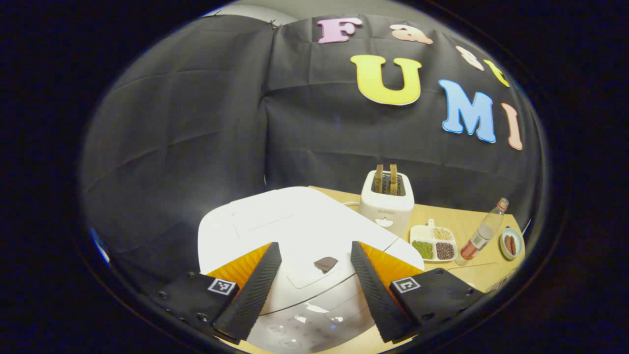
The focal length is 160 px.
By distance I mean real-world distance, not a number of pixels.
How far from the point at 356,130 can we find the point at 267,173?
656 mm

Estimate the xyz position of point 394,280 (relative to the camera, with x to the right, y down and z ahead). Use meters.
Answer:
(0.053, 0.076, 0.073)

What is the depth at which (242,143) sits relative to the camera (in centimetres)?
81.4

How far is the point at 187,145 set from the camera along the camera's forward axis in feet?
1.771

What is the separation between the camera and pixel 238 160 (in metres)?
0.816

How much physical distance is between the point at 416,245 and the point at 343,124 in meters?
0.655

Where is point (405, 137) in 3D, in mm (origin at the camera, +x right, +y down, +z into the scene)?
(414, -212, 610)

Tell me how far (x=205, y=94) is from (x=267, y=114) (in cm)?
42.2

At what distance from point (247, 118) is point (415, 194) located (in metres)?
1.035

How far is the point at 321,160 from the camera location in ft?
2.739

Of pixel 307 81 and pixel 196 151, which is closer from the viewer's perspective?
pixel 196 151

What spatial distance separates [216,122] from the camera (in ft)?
2.100

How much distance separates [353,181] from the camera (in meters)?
0.814

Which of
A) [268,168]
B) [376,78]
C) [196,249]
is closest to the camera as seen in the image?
[376,78]

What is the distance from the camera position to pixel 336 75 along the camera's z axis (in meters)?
0.623

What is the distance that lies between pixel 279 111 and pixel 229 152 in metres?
0.390

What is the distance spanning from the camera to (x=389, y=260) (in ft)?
0.332

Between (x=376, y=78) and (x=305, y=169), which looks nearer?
(x=376, y=78)

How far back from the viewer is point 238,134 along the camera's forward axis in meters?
0.775

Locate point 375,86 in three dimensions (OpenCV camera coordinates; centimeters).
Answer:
(28.4, -48.7, 57.0)

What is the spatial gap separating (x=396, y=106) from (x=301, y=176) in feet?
2.212

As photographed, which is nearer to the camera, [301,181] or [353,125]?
[353,125]

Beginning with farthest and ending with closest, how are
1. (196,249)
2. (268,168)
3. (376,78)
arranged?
(268,168) → (196,249) → (376,78)
